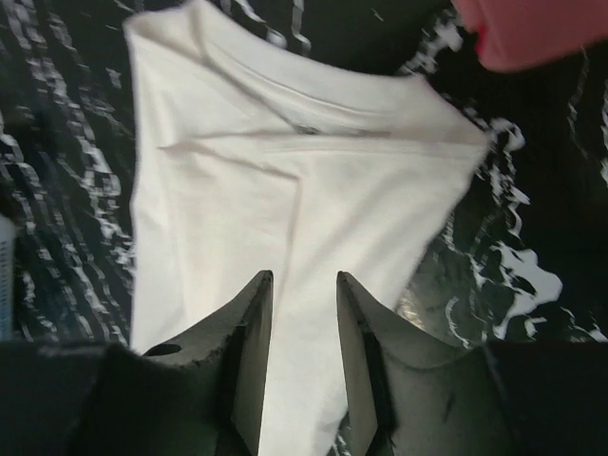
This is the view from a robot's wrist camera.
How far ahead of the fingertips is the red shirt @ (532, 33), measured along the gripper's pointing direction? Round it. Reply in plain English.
The along-axis distance from the fingertips to the red shirt @ (532, 33) works out to 0.05 m.

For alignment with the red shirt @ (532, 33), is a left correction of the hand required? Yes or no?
No.

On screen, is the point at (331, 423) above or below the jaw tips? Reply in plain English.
The point at (331, 423) appears below the jaw tips in the photo.

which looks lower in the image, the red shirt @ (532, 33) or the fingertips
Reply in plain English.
The fingertips are lower in the image.

